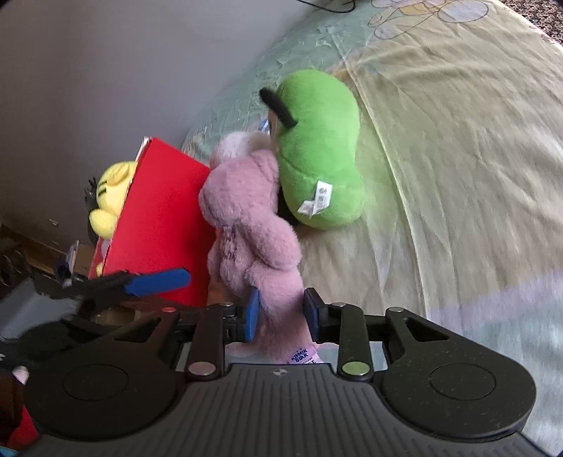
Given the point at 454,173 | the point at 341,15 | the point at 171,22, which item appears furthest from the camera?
the point at 171,22

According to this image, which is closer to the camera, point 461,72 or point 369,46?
point 461,72

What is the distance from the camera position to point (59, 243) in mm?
1739

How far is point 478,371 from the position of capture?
0.044 metres

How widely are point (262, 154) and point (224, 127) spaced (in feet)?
1.194

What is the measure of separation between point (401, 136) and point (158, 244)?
26.5 centimetres

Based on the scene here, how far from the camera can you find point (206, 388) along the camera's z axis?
4.7cm

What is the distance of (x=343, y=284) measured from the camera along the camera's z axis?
173 millimetres

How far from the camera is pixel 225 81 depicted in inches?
24.14

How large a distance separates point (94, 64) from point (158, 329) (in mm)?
830

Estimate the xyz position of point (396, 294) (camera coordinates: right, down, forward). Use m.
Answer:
(0.068, 0.040, 0.143)

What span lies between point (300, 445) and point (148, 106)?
2.836 feet

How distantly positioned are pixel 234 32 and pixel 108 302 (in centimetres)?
61.0

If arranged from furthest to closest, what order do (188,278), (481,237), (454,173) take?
1. (188,278)
2. (454,173)
3. (481,237)

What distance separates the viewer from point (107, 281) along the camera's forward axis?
18.2cm

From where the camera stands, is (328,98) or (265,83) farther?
(265,83)

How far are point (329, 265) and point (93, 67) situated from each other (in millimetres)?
834

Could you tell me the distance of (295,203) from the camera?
0.171 meters

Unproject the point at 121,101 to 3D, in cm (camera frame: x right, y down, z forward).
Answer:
(-50.8, -39.4, 63.9)

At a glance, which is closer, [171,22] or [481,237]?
[481,237]

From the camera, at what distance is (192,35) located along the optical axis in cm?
48.3

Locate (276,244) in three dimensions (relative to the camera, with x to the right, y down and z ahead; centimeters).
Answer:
(-0.4, 1.0, 15.0)

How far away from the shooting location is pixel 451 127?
5.84 inches
